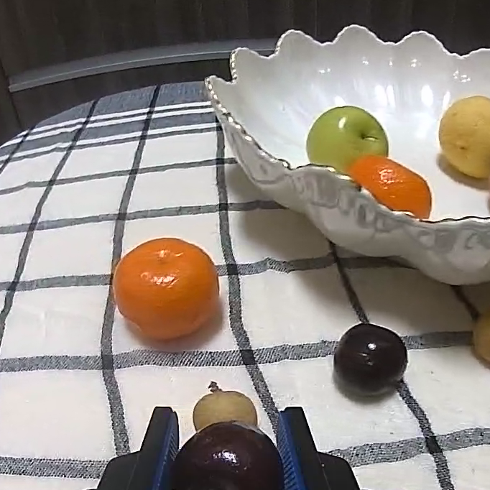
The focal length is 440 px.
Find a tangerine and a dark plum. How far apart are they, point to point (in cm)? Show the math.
Tangerine: at (165, 287), depth ~ 17.9 cm
Dark plum: at (370, 359), depth ~ 16.4 cm
Gap in the image plane ~ 8.5 cm
Depth gap = 17.9 - 16.4 = 1.5 cm
Total distance = sqrt(gap in the image plane**2 + depth gap**2) = sqrt(8.5**2 + 1.5**2) = 8.6 cm
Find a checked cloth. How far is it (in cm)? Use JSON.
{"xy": [1, 337], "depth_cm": 20.6}
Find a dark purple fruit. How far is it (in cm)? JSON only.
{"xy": [228, 469], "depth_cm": 10.2}
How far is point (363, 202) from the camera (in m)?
0.158
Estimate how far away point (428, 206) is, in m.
0.203
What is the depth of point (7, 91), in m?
0.722
